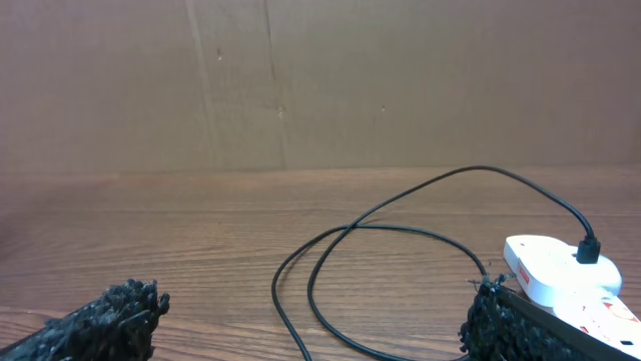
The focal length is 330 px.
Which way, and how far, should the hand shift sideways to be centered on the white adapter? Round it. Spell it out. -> twenty-one centimetres right
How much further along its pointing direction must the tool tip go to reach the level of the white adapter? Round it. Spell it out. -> thirteen centimetres
